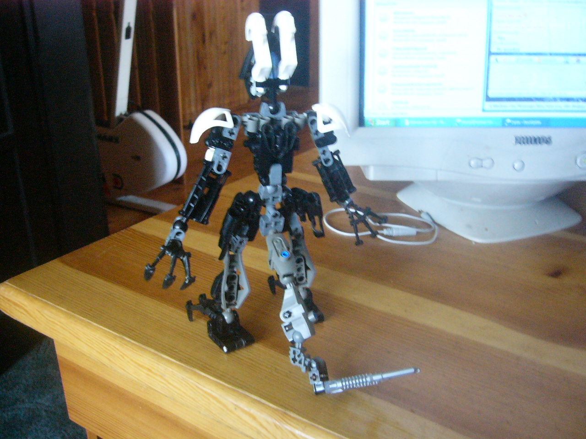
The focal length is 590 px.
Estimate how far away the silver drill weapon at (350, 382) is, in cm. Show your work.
Edges: (291, 346), (418, 372)
Actual span ≈ 8.7 cm
Span in pixels = √((418 - 291)² + (372 - 346)²) = 130 px
Depth = focal length × actual span / span in pixels = 590 × 8.7 / 130 = 39.5 cm
